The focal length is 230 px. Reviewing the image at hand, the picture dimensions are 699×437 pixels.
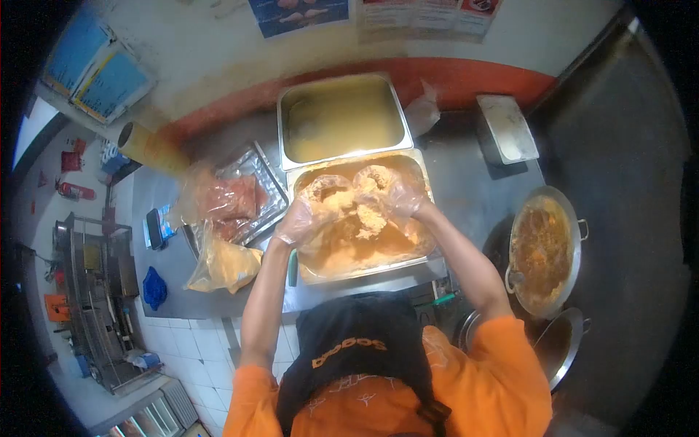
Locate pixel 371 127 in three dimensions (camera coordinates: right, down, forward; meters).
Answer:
(0.046, -0.247, 0.613)

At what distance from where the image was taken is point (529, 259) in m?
0.59

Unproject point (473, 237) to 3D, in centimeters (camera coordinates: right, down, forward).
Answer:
(48.1, 9.8, 82.1)

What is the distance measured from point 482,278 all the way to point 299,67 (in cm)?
69.3

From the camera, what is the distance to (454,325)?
0.75 meters

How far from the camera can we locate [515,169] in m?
0.87

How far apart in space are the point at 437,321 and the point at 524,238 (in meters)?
0.44

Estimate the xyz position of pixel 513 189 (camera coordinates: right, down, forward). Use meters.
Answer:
(0.733, -0.111, 0.849)

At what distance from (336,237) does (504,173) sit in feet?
2.70

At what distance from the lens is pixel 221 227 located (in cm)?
58.1

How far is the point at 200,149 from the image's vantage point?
606 millimetres

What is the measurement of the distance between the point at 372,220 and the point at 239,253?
0.36 metres

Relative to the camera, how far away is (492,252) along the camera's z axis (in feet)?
2.66

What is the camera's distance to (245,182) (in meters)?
0.60

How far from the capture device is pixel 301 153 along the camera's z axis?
63.2 centimetres

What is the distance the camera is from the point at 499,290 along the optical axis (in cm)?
32.7

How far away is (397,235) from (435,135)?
0.55 metres

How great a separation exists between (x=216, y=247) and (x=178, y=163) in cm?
38.1
